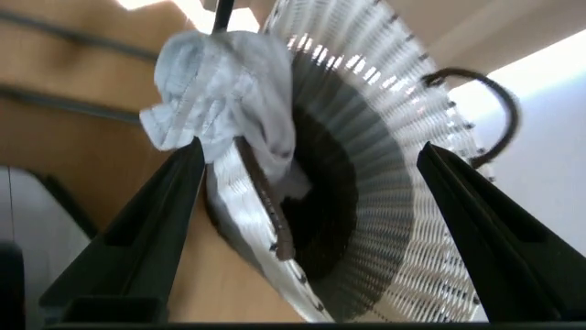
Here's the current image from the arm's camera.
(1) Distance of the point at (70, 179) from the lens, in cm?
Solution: Approximately 59 cm.
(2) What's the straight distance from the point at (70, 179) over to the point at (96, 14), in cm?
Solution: Just about 35 cm.
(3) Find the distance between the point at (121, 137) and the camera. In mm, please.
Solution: Depth: 625 mm.
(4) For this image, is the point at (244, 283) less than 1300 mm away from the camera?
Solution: Yep
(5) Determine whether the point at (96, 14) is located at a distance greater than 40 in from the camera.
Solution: Nope
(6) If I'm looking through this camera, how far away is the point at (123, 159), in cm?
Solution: Its depth is about 62 cm.
